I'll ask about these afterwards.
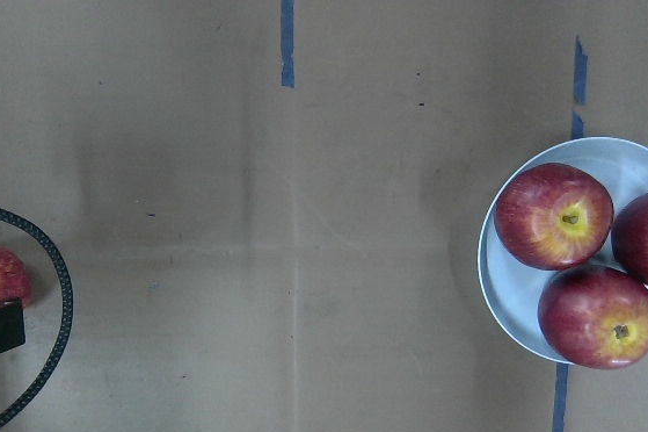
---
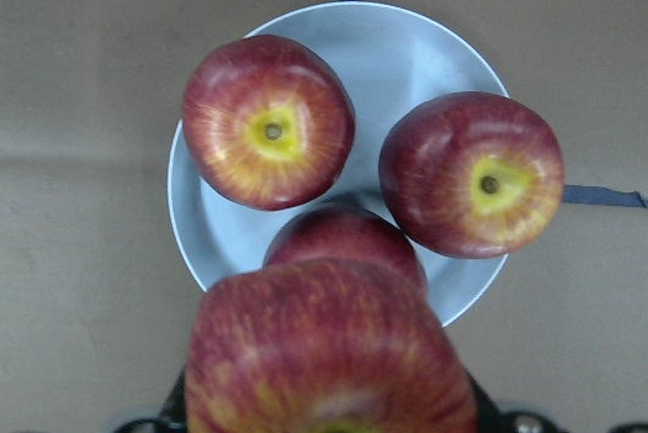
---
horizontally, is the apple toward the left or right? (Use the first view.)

right

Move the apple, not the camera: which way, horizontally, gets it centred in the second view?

left

